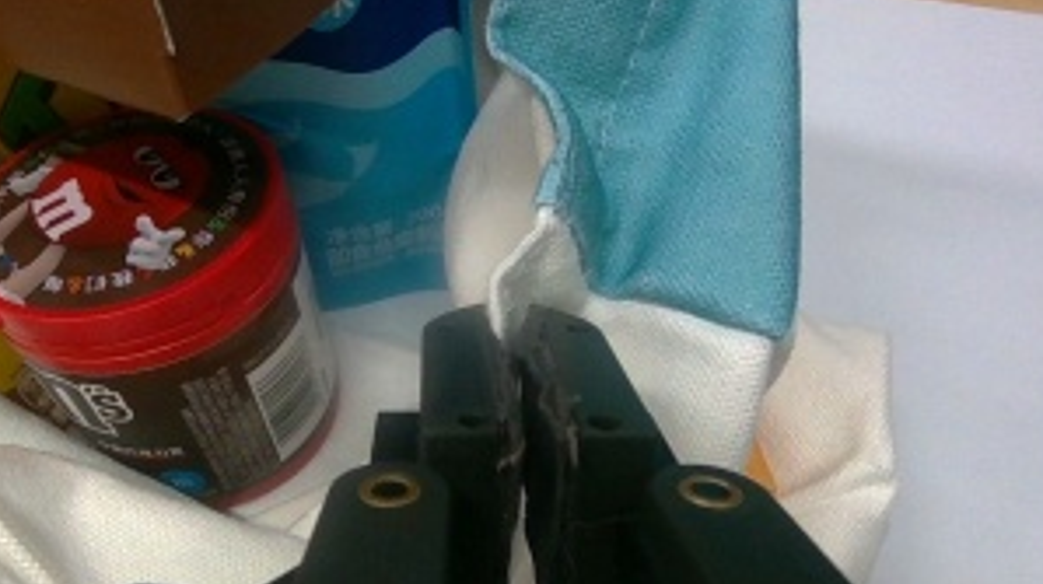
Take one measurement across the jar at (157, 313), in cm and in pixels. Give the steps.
Actual size: about 5.2 cm
Edges: (11, 344), (292, 285)
Apparent size = sqrt((292 - 11)^2 + (344 - 285)^2) = 287 px
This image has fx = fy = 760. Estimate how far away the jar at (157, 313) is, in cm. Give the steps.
Depth = focal length * actual size / apparent size = 760 * 5.2 / 287 = 13.8 cm
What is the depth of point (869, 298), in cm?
21.6
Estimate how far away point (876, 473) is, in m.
0.13
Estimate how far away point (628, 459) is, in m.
0.08
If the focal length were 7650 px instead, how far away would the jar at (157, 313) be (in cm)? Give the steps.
Depth = focal length * actual size / apparent size = 7650 * 5.2 / 287 = 138.6 cm
